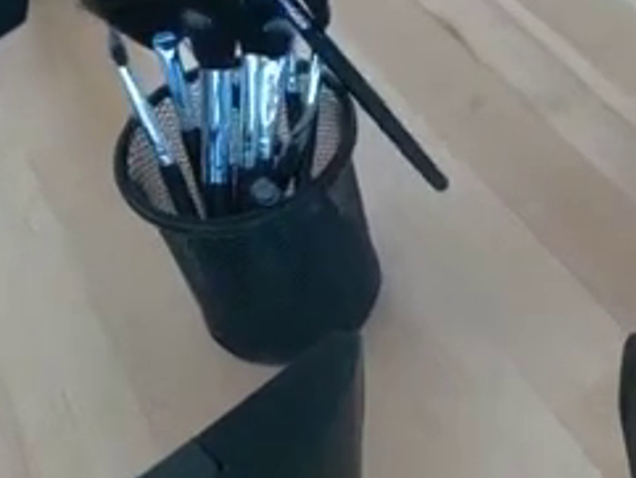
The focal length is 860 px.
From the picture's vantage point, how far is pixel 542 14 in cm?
49.1

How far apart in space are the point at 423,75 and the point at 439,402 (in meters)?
0.204

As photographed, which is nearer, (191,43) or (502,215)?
(191,43)

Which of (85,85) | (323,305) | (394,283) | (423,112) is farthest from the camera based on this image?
(85,85)

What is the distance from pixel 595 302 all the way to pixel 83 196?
0.878 feet

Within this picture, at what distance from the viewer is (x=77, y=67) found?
541 millimetres

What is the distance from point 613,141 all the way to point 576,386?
0.142 meters

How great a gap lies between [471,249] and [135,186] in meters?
0.155

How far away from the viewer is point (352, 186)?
336 mm

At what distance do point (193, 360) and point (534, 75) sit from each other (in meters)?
0.234

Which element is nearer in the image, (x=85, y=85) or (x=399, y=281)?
(x=399, y=281)

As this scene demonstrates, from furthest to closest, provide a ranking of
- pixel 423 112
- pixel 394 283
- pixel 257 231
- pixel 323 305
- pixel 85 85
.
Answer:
pixel 85 85
pixel 423 112
pixel 394 283
pixel 323 305
pixel 257 231

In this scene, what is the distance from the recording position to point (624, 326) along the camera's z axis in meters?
0.351

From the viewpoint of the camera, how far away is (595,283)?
1.203 feet

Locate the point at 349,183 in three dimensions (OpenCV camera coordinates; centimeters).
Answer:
(1.3, -2.1, 33.0)

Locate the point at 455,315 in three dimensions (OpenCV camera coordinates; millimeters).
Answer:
(61, 33, 372)

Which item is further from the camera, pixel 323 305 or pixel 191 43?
pixel 323 305

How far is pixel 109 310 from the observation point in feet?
1.360

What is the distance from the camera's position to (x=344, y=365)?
0.305 feet

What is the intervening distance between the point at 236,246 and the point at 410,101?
0.187 meters

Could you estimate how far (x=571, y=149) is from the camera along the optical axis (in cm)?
42.0

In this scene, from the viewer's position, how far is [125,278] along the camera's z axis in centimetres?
42.5

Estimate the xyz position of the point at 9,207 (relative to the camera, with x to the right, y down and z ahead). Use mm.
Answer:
(-159, -16, 472)
